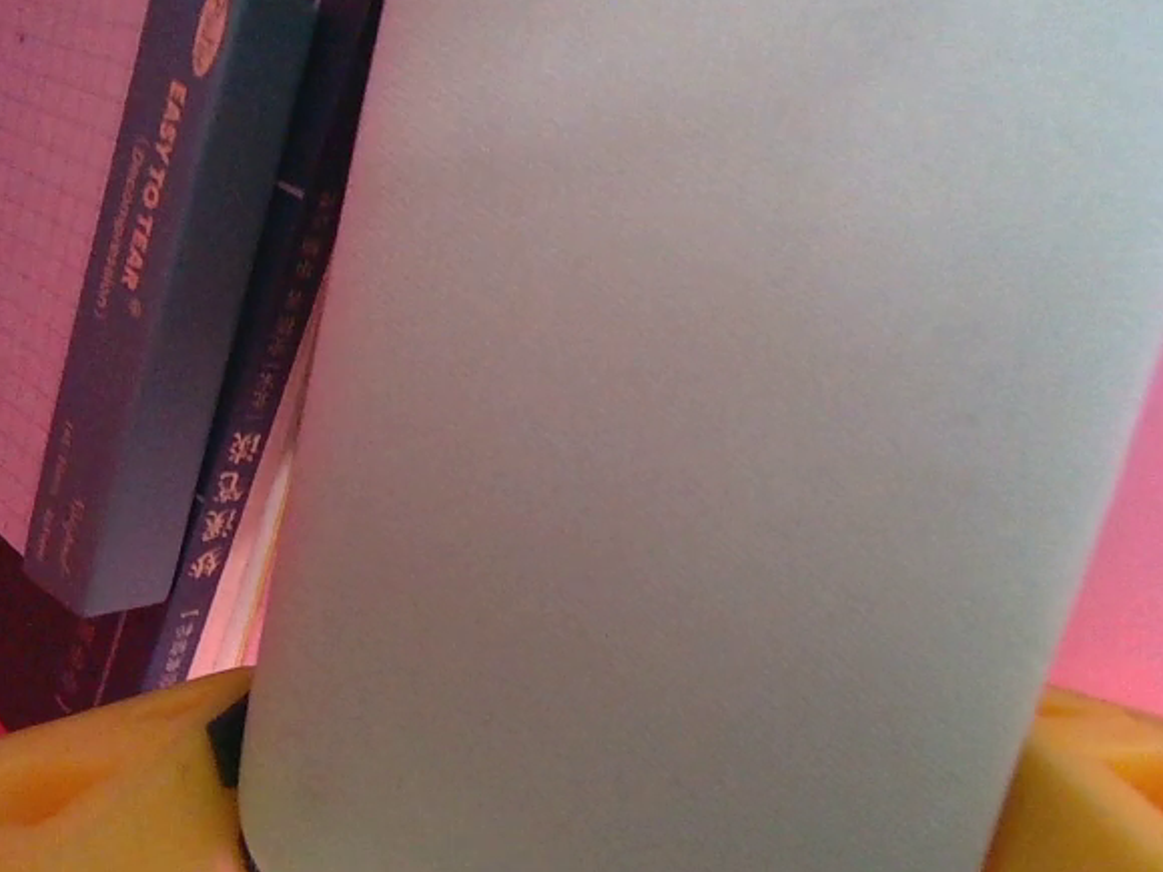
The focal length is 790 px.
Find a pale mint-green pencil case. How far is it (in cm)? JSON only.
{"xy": [722, 381], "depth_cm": 6.0}
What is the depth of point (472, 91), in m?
0.062
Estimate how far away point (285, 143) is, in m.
0.105
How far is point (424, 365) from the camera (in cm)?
6.5
